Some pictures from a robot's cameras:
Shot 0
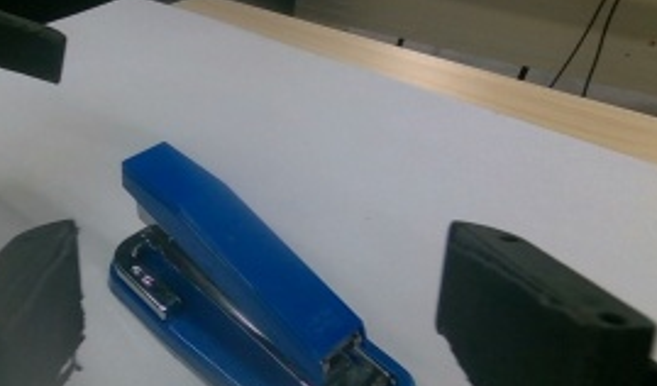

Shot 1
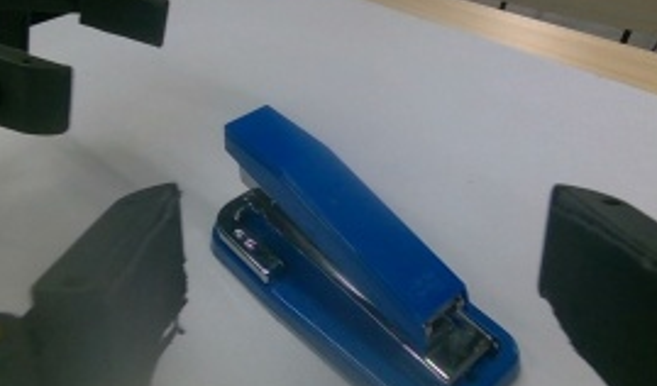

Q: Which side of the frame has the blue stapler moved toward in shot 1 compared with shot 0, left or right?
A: Right.
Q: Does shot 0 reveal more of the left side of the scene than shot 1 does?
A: No.
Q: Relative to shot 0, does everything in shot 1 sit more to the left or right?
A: Right.
